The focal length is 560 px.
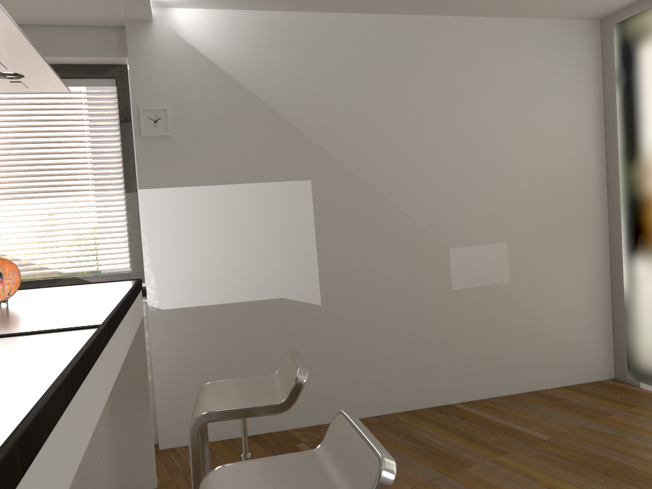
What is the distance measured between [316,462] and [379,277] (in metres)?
2.44

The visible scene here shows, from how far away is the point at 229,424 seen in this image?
12.0 ft

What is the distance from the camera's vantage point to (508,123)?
411 cm

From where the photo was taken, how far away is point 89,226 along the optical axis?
371 cm

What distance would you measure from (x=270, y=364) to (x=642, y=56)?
3295 mm

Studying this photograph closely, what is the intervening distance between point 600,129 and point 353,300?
2.32 metres

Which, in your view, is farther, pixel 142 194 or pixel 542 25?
pixel 542 25

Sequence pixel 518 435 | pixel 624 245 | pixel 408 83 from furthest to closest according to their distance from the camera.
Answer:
pixel 624 245 → pixel 408 83 → pixel 518 435

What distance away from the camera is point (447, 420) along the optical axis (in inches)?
148

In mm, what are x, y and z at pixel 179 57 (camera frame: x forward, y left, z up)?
(3523, 916, 1166)

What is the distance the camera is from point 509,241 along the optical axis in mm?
4138

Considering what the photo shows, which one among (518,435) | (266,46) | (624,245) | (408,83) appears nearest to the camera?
(518,435)

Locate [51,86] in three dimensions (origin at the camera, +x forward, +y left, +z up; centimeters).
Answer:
(226, 110, 63)

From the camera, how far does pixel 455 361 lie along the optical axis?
406 centimetres

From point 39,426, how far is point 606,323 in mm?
4395

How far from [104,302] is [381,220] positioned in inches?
85.6

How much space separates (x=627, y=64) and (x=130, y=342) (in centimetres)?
381

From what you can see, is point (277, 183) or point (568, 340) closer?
point (277, 183)

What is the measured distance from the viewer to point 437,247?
400 centimetres

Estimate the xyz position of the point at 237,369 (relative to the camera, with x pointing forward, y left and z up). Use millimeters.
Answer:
(3671, 573, -813)

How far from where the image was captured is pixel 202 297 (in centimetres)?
360

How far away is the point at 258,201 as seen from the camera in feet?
12.0

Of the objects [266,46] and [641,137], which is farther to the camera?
[641,137]
